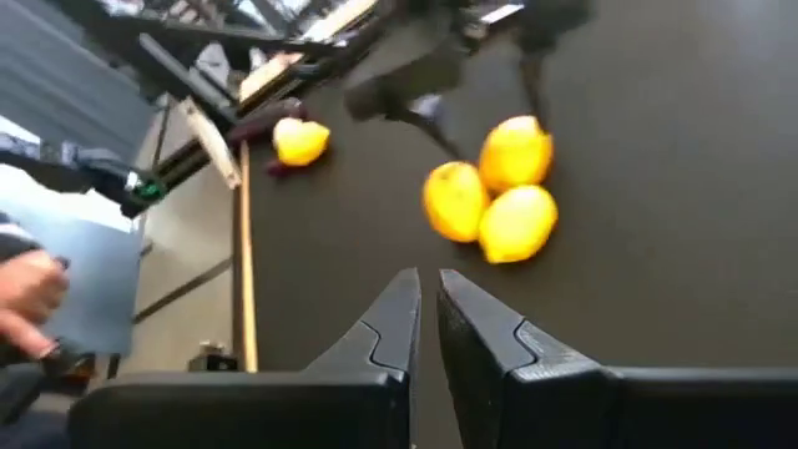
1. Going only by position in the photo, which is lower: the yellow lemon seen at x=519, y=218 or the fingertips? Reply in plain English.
The fingertips are lower in the photo.
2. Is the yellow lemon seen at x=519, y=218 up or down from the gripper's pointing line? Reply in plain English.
Go down.
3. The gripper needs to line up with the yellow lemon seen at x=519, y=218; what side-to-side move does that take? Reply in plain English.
8 cm to the right, approximately.
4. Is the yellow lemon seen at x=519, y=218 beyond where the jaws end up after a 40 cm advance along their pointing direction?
no
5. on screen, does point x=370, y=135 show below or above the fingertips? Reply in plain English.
In the camera image, point x=370, y=135 is above the fingertips.
